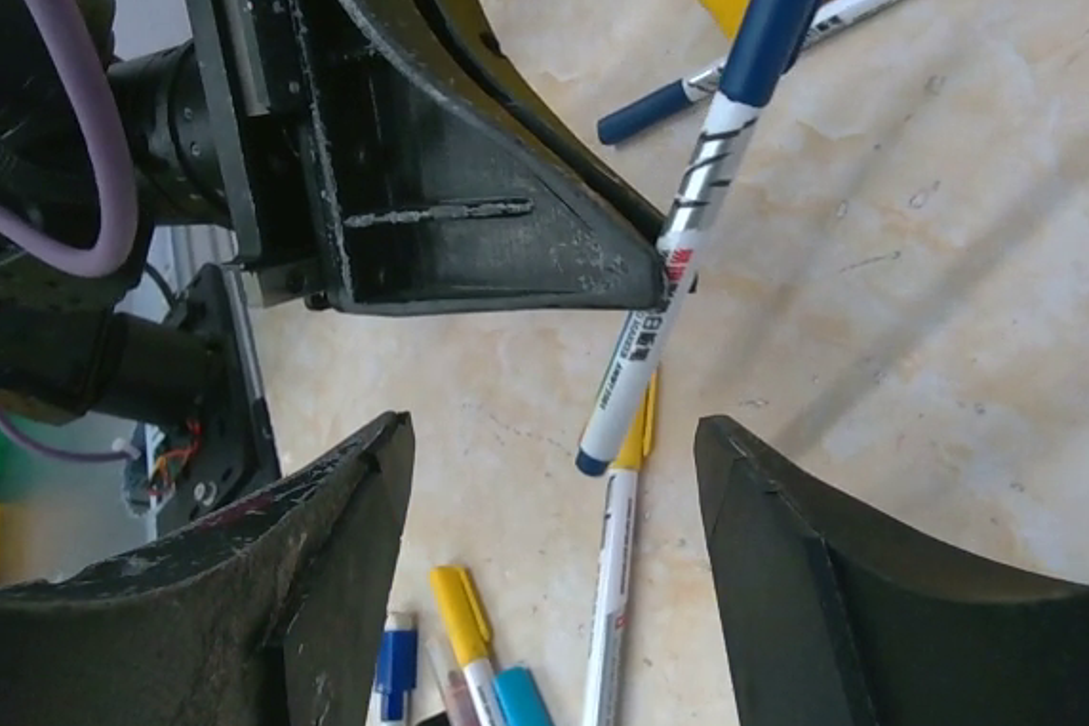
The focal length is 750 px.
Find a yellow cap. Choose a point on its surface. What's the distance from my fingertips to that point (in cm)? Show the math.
Where the fingertips would meet: pixel (556, 435), depth ≈ 14.9 cm
Yellow cap: pixel (463, 614), depth ≈ 28.1 cm
Forward = object depth - fingertip depth = 28.1 - 14.9 = 13.2 cm
Right of the fingertips ≈ -3.8 cm
Down from the fingertips ≈ 8.6 cm
Total distance = √(forward² + right² + down²) = √(13.2² + (-3.8)² + 8.6²) = 16.2 cm
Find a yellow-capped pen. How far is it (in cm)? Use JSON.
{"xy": [602, 688], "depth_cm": 23.5}
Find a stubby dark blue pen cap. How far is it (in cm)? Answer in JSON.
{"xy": [758, 52], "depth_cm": 13.7}
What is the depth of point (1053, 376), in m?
0.190
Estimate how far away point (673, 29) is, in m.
0.319
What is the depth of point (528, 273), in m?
0.174
